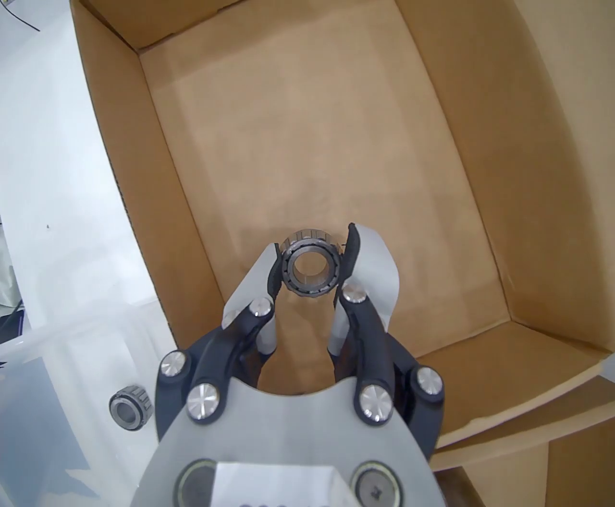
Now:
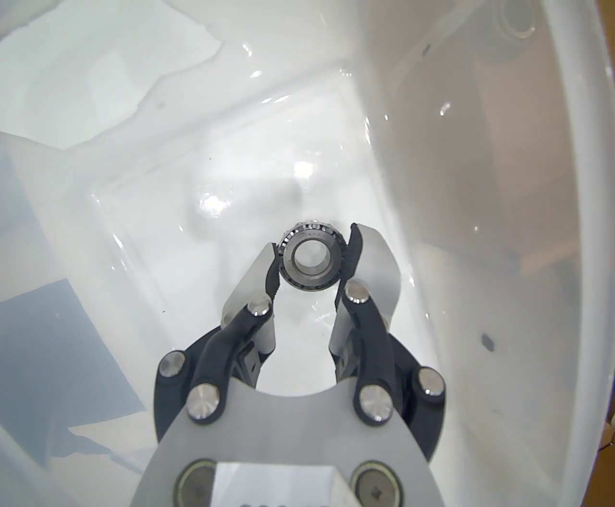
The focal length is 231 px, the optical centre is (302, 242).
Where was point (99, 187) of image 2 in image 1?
[74, 341]
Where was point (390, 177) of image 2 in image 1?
hidden
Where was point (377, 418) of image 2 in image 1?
on the gripper
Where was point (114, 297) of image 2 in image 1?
[80, 406]
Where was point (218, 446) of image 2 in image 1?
on the gripper
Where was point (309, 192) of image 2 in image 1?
hidden
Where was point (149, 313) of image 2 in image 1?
[99, 420]
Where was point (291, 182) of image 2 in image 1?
hidden
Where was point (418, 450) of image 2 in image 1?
on the gripper
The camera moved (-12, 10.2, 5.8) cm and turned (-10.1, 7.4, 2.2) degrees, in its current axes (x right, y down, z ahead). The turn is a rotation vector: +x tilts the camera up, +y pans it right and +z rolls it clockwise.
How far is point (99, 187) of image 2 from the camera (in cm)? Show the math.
Same point in image 1: (74, 341)
Lens distortion: too large to triangulate
Depth by eye ≈ 13.0 cm
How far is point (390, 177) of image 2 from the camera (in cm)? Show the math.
Same point in image 1: hidden, so can't triangulate
Depth by eye ≈ 13.2 cm
